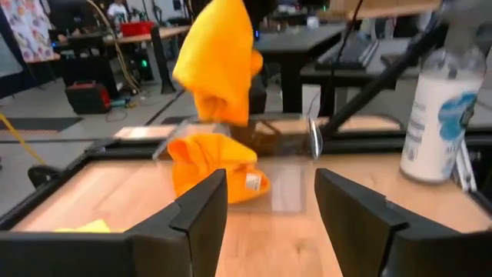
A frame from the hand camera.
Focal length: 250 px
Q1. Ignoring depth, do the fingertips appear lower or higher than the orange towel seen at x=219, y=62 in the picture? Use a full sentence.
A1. In the picture, the fingertips appear lower than the orange towel seen at x=219, y=62.

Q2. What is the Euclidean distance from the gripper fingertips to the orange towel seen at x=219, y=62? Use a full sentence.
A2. The orange towel seen at x=219, y=62 sits 19 cm from the gripper's fingertips.

